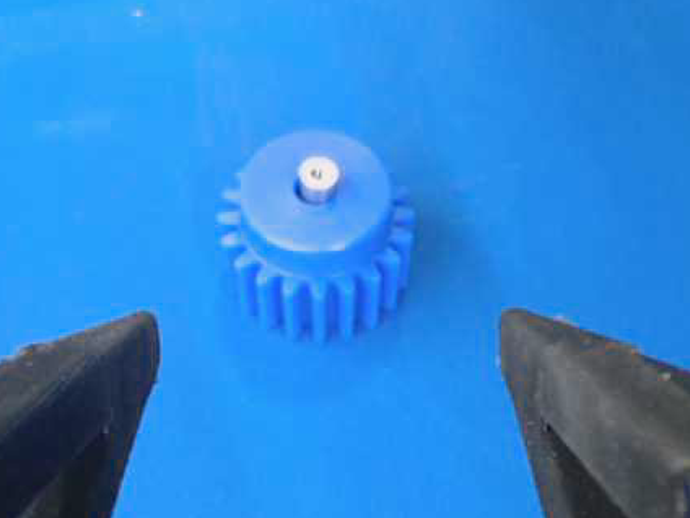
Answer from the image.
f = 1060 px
In this image, which is closer: the spot at x=192, y=510 or the spot at x=339, y=18?
a. the spot at x=339, y=18
b. the spot at x=192, y=510
b.
Kindly provide the distance between the spot at x=339, y=18 and the spot at x=482, y=316.
a. 30.4 cm
b. 15.3 cm
c. 60.2 cm
b.
Depth-wise, the spot at x=161, y=476 or the spot at x=108, y=122: which comes first?
a. the spot at x=161, y=476
b. the spot at x=108, y=122
a.
